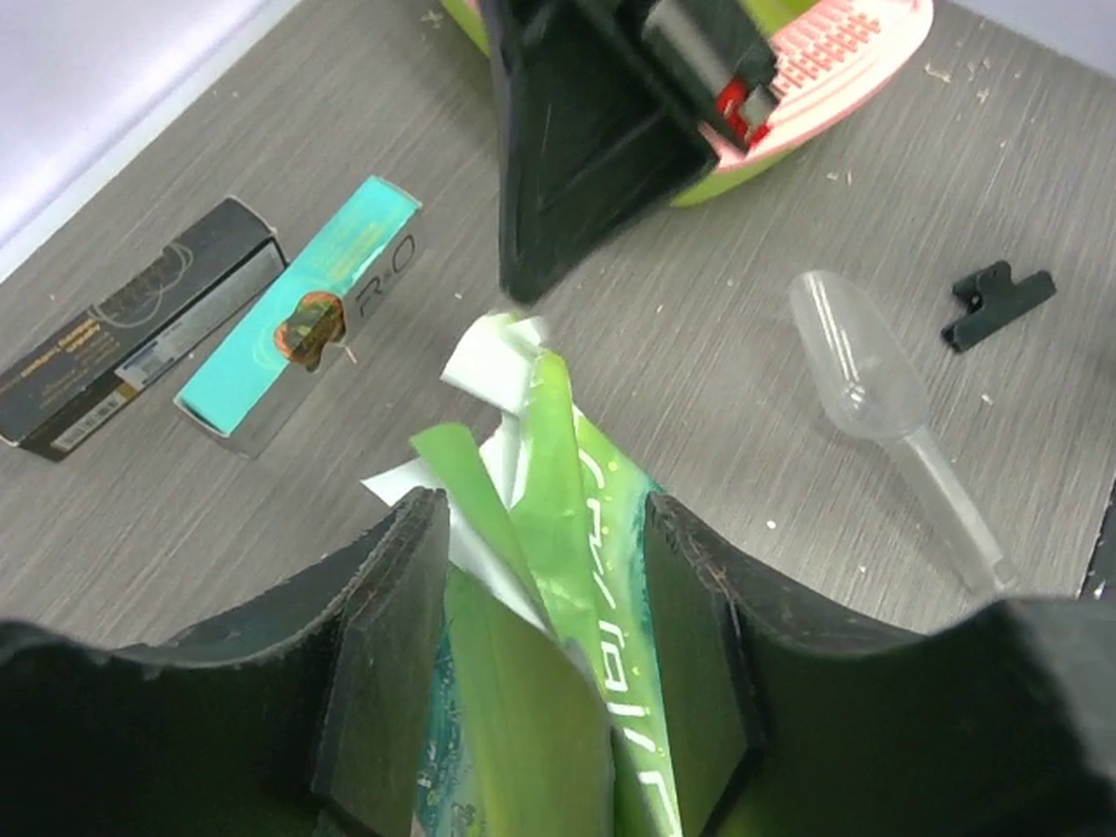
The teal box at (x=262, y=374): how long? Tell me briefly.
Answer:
Best guess, 18.8 cm.
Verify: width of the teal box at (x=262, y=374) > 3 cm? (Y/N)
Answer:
Y
